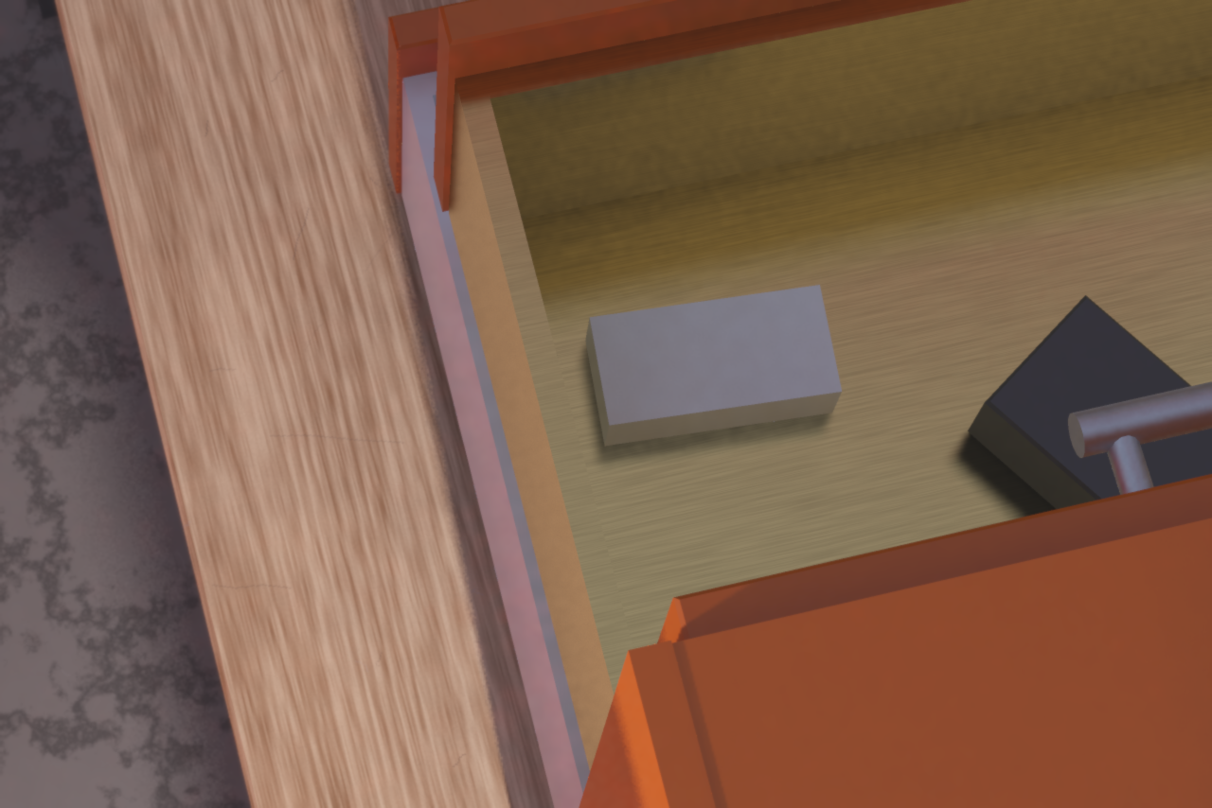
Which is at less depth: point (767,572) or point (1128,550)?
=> Looking at point (767,572) and point (1128,550), what sits nearer the lens is point (1128,550).
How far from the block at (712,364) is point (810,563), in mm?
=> A string stretched from point (810,563) to the block at (712,364) would measure 66 millimeters.
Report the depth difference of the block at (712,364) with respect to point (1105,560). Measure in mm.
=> The difference in camera distance, the block at (712,364) minus point (1105,560), is 267 millimeters.
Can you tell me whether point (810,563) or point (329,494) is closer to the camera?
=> Looking at point (810,563) and point (329,494), what sits nearer the lens is point (810,563).
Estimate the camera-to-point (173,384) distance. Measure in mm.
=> Point (173,384) is at a depth of 1054 millimeters.
